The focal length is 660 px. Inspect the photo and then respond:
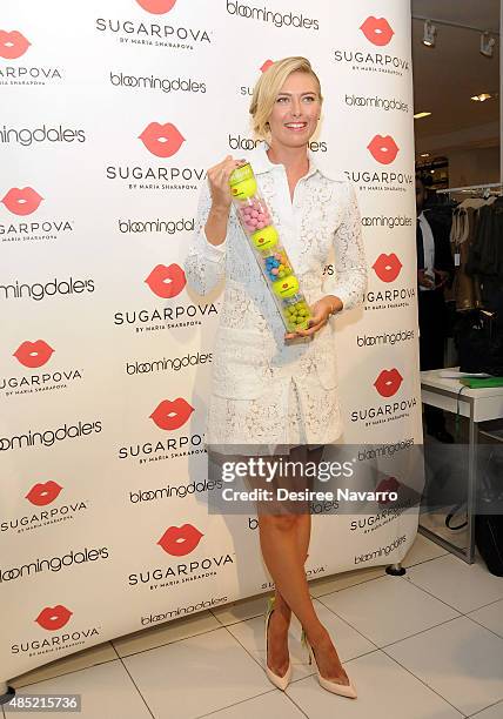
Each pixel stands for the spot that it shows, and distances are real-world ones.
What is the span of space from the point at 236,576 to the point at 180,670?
383mm

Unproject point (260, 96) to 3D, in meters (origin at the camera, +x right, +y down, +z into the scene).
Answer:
(0.02, -0.69, 1.73)

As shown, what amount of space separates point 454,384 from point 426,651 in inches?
43.6

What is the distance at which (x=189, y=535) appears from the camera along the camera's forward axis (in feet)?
7.57

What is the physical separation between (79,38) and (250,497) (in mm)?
1496

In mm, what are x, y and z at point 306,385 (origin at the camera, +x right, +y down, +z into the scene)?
(152, 73, 1835)

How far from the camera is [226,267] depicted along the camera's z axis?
6.07ft

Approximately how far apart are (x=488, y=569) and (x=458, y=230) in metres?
1.93

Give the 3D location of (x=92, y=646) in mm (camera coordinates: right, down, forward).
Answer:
(-545, 984, 2264)

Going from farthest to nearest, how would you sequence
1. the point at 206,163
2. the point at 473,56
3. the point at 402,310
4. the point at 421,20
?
the point at 473,56 → the point at 421,20 → the point at 402,310 → the point at 206,163

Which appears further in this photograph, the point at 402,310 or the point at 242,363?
the point at 402,310

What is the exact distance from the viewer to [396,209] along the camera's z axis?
248 cm

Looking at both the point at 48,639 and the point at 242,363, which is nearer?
the point at 242,363

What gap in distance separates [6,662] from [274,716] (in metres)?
0.85

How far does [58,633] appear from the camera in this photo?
7.02 feet

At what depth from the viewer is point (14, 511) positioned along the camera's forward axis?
200 cm

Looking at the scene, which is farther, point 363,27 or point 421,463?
point 421,463

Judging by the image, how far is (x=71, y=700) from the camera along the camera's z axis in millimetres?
2053

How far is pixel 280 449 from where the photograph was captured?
6.11ft

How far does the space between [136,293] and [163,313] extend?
0.11 m

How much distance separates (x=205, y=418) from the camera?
7.40 ft

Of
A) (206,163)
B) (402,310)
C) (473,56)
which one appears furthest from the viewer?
(473,56)

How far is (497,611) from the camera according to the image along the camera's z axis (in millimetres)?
2430
